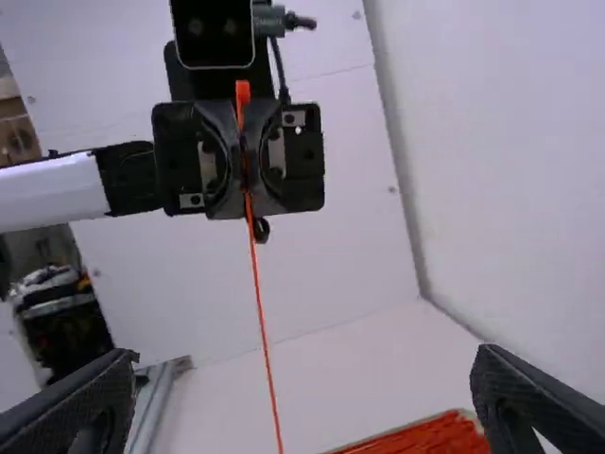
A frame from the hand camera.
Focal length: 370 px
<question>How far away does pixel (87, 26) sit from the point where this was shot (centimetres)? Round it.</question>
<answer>Seen from the camera, pixel (87, 26) lies at a depth of 77 centimetres.</answer>
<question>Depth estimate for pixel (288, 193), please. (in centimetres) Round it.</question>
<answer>Relative to the camera, pixel (288, 193) sits at a depth of 23 centimetres.</answer>
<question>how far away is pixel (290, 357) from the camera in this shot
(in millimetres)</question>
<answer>Pixel (290, 357) has a depth from the camera of 871 millimetres.</answer>
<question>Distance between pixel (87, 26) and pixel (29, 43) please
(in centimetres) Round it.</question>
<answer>The 3D distance between pixel (87, 26) and pixel (29, 43) comes to 12 centimetres.</answer>
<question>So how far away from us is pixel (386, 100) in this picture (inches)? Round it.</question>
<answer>Relative to the camera, pixel (386, 100) sits at a depth of 36 inches.</answer>
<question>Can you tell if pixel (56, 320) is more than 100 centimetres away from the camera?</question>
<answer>yep</answer>
